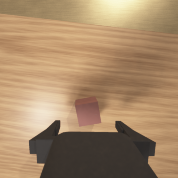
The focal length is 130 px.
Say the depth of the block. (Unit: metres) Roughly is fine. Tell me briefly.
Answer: Maybe 0.17 m.
